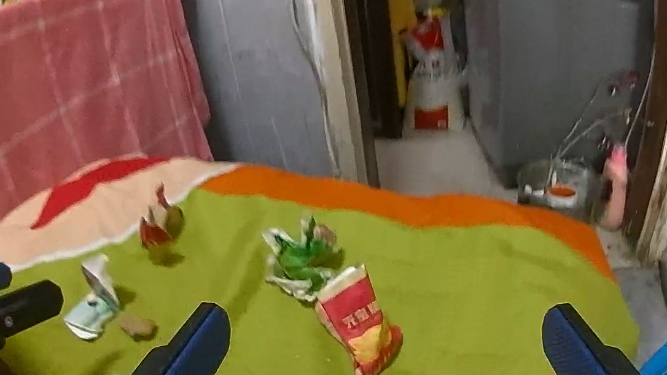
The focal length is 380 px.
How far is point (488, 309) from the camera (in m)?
0.20
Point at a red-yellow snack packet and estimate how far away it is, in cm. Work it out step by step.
Position in the image: (365, 325)
Endpoints: (335, 339), (382, 312)
Apparent size = √((382 − 335)² + (339 − 312)²) = 54 px
Actual size ≈ 2.5 cm
Distance = focal length × actual size / apparent size = 380 × 2.5 / 54 = 17.6 cm
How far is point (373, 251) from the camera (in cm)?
24.3
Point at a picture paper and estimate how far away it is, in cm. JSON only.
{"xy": [94, 301], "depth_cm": 19.6}
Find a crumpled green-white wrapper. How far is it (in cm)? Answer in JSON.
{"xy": [303, 258], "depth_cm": 21.0}
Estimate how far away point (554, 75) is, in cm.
91.5
